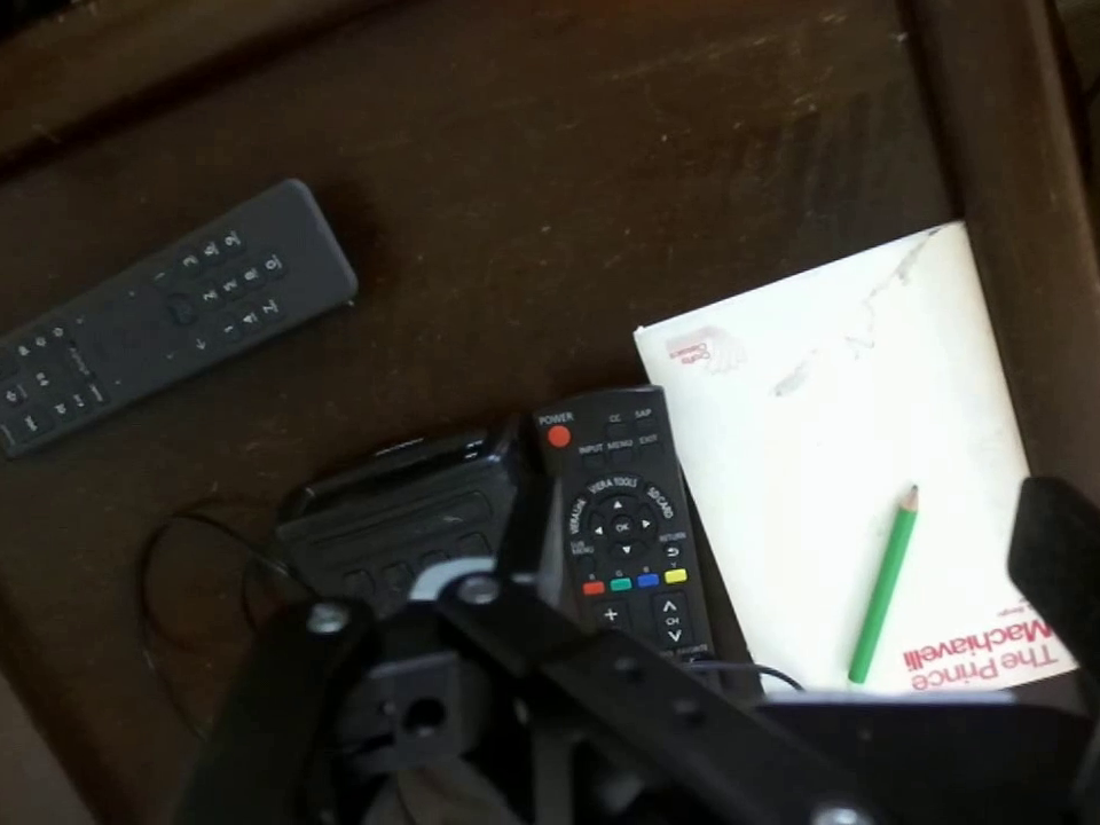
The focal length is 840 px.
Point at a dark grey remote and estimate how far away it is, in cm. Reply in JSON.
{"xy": [159, 321], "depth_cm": 30.9}
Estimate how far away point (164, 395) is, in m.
0.341
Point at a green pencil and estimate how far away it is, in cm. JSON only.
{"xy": [885, 584], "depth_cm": 32.8}
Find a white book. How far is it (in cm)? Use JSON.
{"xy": [825, 401], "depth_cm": 31.7}
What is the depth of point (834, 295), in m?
0.307
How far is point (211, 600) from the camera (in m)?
0.366
